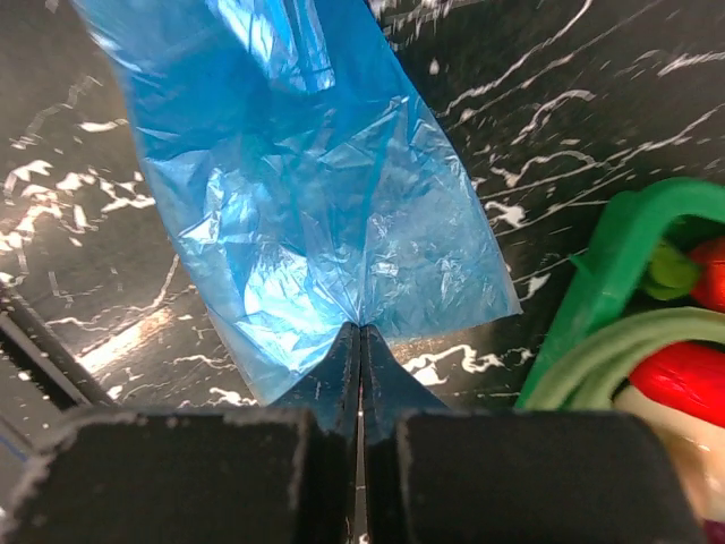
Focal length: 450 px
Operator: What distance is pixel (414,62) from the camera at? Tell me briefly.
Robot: It's about 0.209 m away.
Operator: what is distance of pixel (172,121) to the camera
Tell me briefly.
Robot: 0.210 m.
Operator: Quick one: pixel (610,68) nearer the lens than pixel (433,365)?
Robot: Yes
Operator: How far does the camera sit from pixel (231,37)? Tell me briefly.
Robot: About 0.205 m from the camera.
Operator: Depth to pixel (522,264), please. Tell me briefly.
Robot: 0.240 m from the camera.
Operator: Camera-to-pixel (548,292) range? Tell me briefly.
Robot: It's about 0.245 m away.
